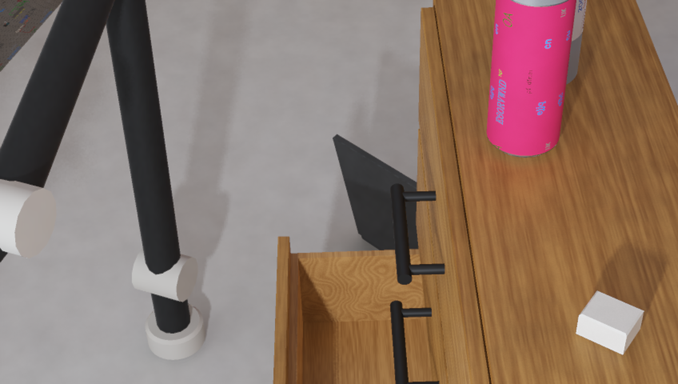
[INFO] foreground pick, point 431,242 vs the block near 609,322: block near 609,322
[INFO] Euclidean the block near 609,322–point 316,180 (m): 1.0
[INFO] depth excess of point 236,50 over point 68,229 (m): 0.3
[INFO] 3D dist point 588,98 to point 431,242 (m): 0.2
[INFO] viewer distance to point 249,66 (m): 1.9
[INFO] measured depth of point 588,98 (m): 0.9
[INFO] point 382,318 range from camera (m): 1.3
